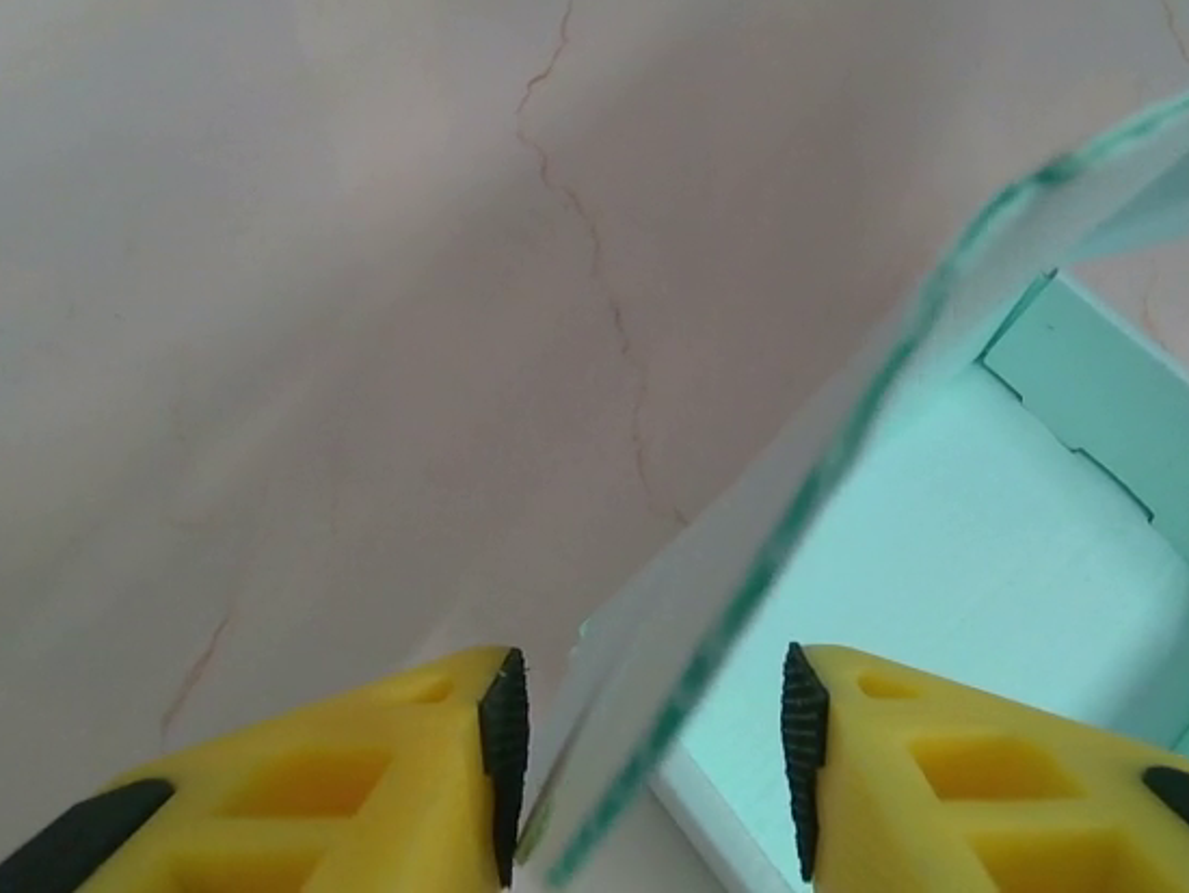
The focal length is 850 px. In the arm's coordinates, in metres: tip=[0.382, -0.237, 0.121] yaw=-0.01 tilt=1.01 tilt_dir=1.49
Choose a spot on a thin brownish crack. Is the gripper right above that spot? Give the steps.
Thin brownish crack: at (528, 141)
Spot straight below the gripper: (606, 791)
Gap right in the image ~ -0.030 m
Gap up in the image ~ 0.186 m
Image right, in the arm's axes = (cos(yaw), sin(yaw)) = (cos(-0.01), sin(-0.01)) = (1.000, -0.010)
Image up, in the arm's axes = (-sin(yaw), cos(yaw)) = (0.010, 1.000)
Move = gap right * image right + gap up * image up = -0.030 * (1.000, -0.010) + 0.186 * (0.010, 1.000) = (-0.028, 0.186) m
Target = tip + move = (0.382, -0.237) + (-0.028, 0.186) = (0.354, -0.051) m
Length of the move = sqrt((-0.028)**2 + 0.186**2) = 0.188 m
Lined up (within 0.02 m)? 0.188 >= 0.02, so no
